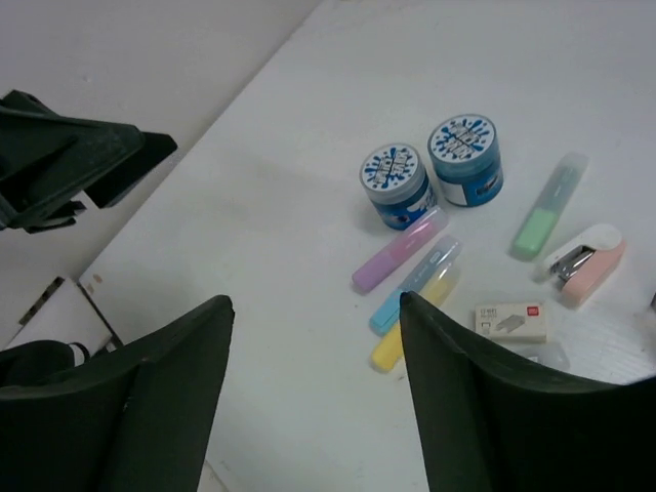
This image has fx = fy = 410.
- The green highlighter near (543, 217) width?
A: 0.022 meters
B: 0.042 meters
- A
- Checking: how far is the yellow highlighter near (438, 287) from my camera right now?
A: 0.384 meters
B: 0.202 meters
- A
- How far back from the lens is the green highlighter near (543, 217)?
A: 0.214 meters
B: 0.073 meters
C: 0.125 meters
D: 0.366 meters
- D
